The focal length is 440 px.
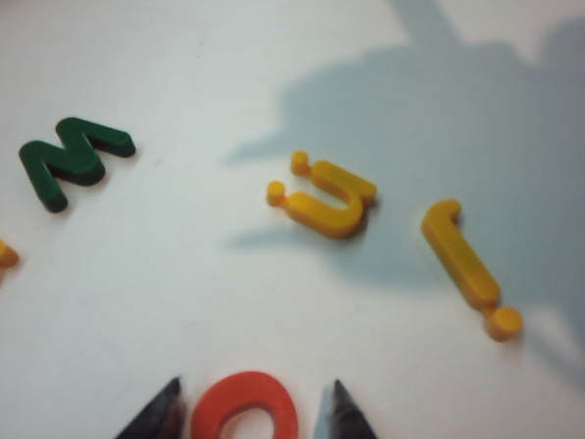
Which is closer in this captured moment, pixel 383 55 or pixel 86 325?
pixel 86 325

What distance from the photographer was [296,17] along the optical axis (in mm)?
182

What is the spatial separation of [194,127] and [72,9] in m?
0.082

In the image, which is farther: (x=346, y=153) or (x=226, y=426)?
(x=346, y=153)

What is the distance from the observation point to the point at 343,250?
0.129 meters

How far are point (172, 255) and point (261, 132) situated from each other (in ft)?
0.171

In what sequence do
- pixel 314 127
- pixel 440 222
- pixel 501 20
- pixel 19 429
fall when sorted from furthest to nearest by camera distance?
pixel 501 20
pixel 314 127
pixel 440 222
pixel 19 429

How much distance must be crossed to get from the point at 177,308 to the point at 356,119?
0.087 metres

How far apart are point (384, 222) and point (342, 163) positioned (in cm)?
2.5

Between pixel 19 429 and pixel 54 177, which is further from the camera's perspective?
pixel 54 177

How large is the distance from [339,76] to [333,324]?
94 mm

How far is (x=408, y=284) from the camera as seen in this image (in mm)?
124

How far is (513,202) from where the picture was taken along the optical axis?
0.139 meters

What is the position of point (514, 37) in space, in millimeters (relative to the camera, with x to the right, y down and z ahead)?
(90, -73, 180)

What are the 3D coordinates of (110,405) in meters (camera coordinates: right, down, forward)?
(-0.043, 0.044, 0.106)

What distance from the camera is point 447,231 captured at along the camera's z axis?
127 millimetres

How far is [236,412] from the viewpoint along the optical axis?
0.344 feet

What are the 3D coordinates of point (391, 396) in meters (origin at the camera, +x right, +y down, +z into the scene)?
(0.024, 0.043, 0.109)

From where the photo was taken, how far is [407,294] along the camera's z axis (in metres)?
0.123

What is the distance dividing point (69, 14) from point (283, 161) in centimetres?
11.1

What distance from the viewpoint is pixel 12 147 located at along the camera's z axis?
144 millimetres

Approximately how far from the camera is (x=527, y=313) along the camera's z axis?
12.1cm

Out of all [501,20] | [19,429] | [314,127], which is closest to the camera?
[19,429]
